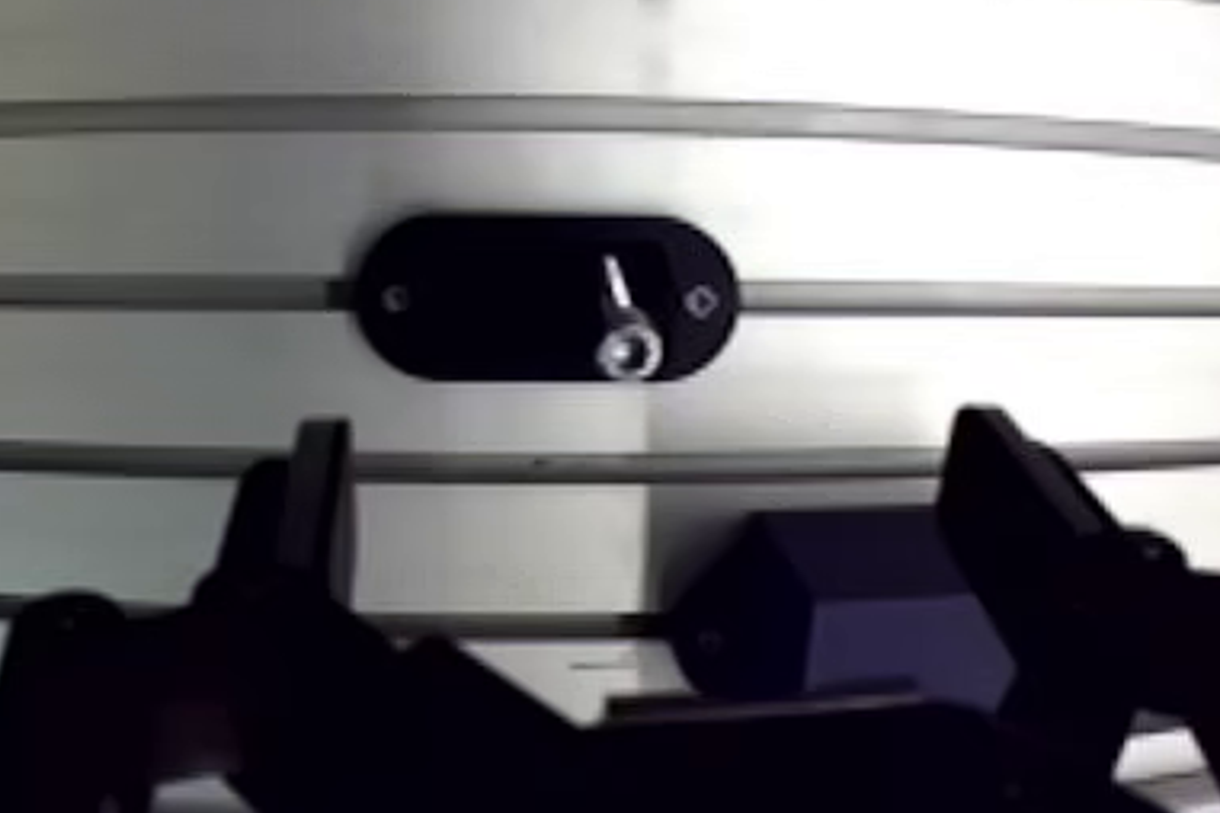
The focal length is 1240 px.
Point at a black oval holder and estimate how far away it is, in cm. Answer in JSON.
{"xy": [481, 296], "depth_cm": 33.0}
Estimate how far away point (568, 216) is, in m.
0.334
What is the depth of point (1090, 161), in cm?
33.0
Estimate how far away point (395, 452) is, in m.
0.349
